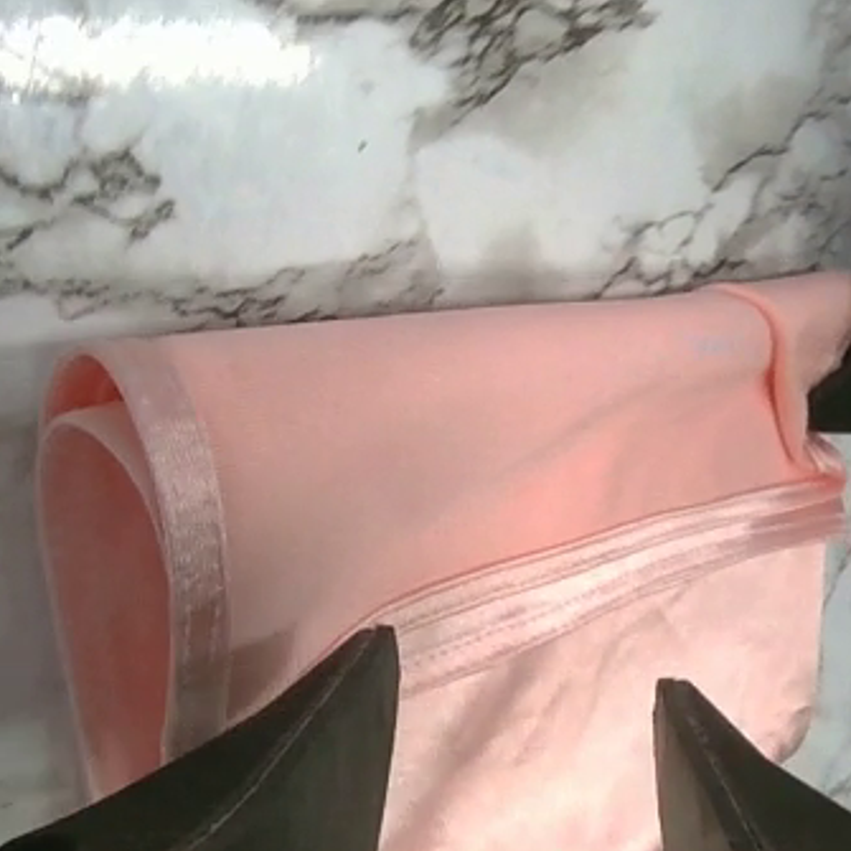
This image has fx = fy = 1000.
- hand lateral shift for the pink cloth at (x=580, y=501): 0.9 cm right
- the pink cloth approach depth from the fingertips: 7.4 cm
